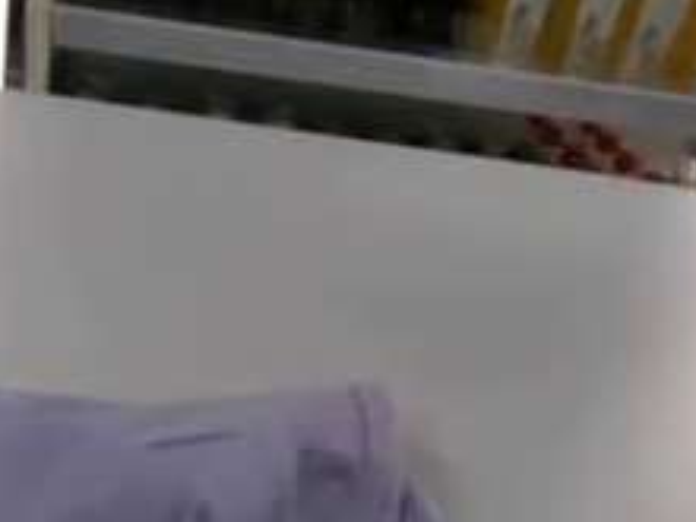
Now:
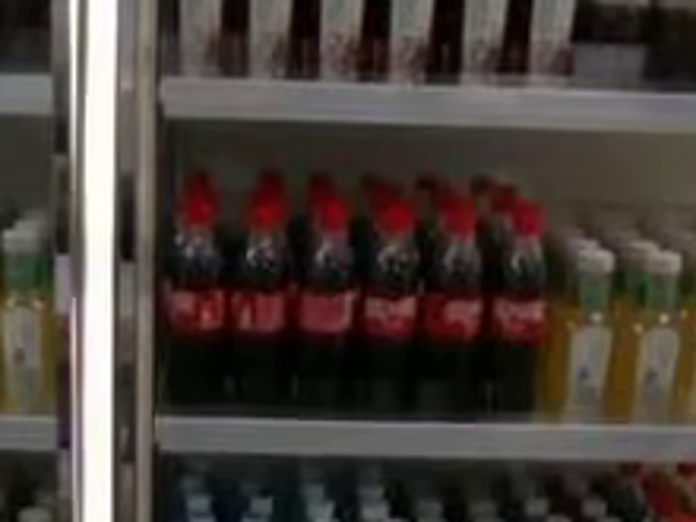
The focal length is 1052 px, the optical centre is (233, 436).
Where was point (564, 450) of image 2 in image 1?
[487, 98]
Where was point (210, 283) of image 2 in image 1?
out of view
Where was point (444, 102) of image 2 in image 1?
out of view
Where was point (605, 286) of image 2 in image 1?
out of view
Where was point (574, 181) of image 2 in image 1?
out of view
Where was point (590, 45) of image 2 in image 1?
out of view
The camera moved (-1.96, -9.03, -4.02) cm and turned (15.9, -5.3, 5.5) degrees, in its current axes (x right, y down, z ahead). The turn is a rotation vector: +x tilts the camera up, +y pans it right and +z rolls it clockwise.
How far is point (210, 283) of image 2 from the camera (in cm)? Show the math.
Match in image 1: out of view, so can't triangulate
Depth by eye ≈ 113.0 cm
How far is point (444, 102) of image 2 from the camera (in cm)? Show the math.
Match in image 1: out of view, so can't triangulate
Depth by eye ≈ 107.9 cm
